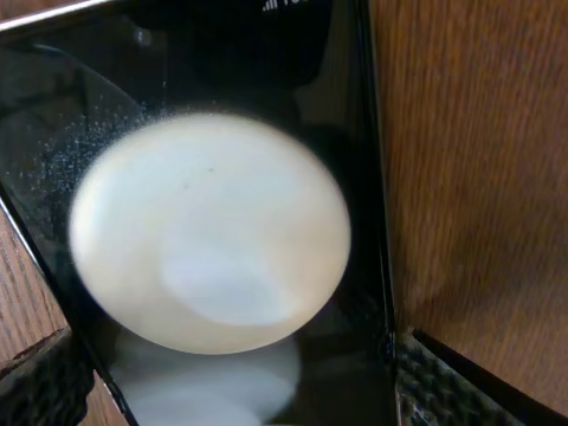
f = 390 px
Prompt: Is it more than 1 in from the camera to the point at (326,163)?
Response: Yes.

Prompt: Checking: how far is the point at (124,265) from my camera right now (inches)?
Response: Looks like 3 in.

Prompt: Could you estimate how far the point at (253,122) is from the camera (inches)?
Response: Roughly 3 in.

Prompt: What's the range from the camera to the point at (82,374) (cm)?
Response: Its depth is about 9 cm.

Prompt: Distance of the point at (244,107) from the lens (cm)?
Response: Around 7 cm.

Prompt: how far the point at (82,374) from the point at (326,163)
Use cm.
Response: I'd say 8 cm.

